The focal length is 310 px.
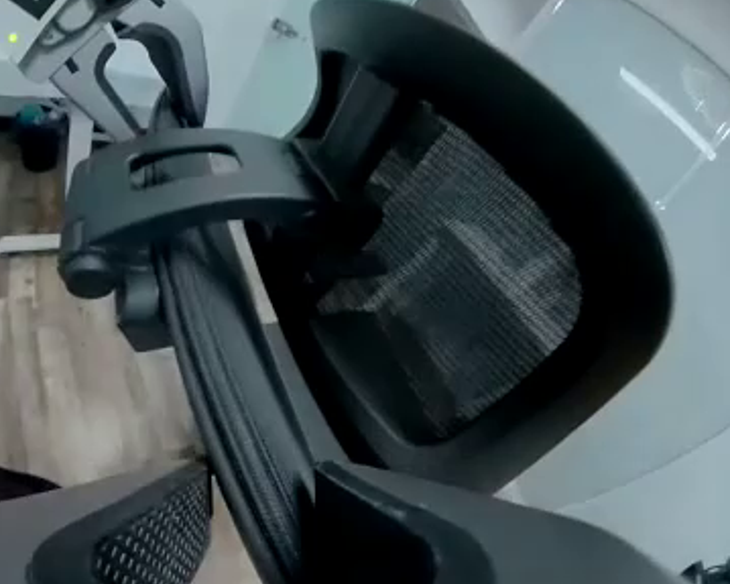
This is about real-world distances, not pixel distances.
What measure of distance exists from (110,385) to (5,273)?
0.63 meters

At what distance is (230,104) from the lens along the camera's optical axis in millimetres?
1721

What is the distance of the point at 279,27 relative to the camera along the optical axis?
4.899 ft

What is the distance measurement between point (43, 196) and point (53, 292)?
65.0 centimetres

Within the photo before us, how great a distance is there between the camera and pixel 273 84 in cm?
178.2

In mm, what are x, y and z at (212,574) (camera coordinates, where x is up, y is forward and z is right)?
(-771, 568, -345)

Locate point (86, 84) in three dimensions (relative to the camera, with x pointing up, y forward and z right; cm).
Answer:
(14.3, 12.3, -16.7)

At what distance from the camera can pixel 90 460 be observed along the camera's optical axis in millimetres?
527

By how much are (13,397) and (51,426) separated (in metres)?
0.15

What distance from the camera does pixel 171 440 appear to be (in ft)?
2.36

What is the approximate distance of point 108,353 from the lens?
28.28 inches

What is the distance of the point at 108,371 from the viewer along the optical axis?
2.265 feet

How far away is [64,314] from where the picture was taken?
0.68 m

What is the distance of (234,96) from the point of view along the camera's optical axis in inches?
66.56

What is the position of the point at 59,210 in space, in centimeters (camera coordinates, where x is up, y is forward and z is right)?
(40.0, 90.3, -131.9)

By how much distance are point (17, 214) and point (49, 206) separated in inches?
6.20

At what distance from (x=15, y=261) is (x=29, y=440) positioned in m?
0.71

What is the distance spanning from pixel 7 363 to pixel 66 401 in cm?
23.8

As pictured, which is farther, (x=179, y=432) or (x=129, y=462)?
(x=179, y=432)
